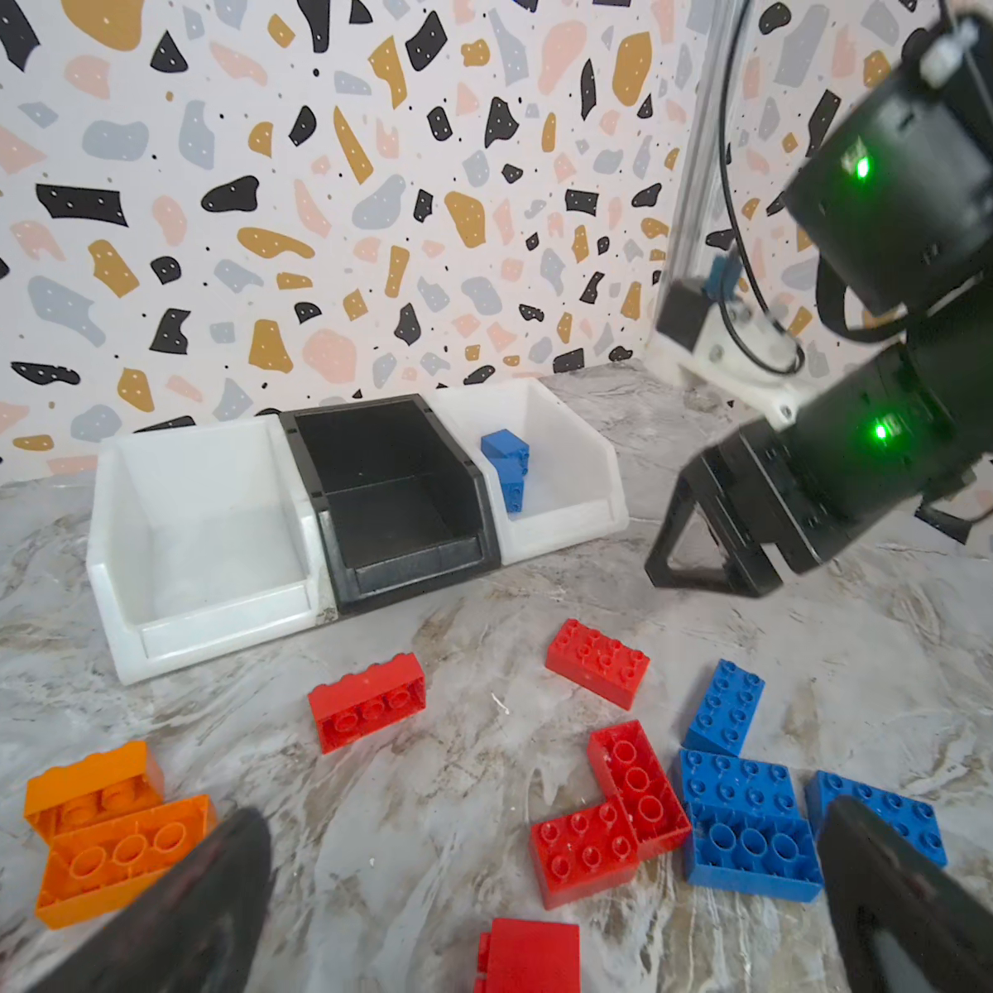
[request] Would a robot that believes the blue lego at column 738, row 784 is further left than the red lego at column 374, row 697 in this view be mistaken?
[reply] yes
[request] Would a gripper moving from the blue brick at column 721, row 721 to the red lego at column 374, row 697 need to go leftward in the frame?
[reply] yes
[request] If this photo were flipped horizontally, would the blue brick at column 721, row 721 appear on the left or right side of the gripper?
[reply] left
